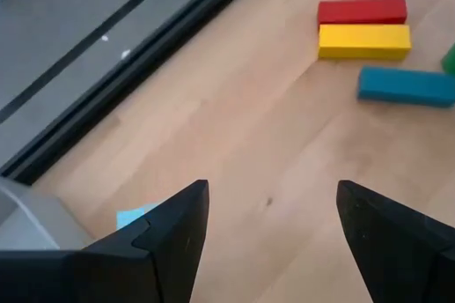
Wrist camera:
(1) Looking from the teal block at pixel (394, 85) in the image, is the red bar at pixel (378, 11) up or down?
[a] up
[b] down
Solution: a
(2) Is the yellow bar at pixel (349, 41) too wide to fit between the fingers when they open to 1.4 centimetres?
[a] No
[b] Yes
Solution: b
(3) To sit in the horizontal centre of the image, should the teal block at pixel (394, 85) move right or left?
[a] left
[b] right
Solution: a
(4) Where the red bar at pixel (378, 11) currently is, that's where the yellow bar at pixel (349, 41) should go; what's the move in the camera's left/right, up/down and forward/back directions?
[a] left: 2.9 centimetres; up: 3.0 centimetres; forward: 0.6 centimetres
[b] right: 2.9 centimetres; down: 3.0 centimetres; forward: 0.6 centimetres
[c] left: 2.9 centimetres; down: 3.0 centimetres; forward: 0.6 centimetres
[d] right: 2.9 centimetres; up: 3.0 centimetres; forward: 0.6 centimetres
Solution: d
